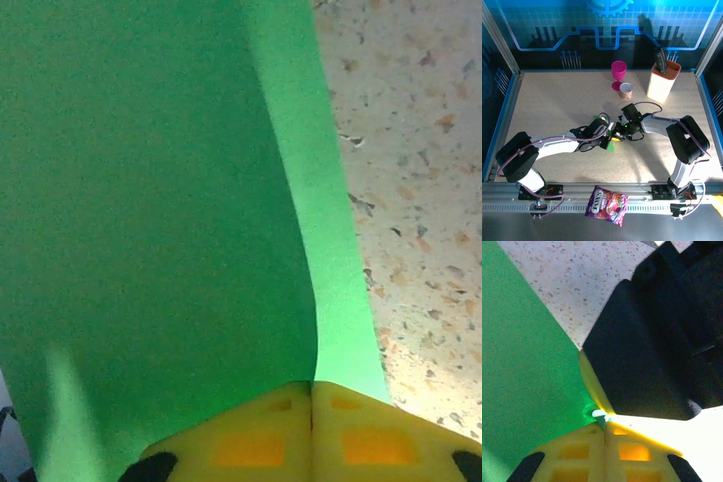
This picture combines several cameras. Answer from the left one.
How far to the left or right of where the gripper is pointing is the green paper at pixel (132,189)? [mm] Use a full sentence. The left/right displacement of the green paper at pixel (132,189) relative to the tool tip is 36 mm left.
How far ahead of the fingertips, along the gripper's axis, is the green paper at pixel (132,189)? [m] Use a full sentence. The approach-axis offset between the TCP and the green paper at pixel (132,189) is 0.016 m.
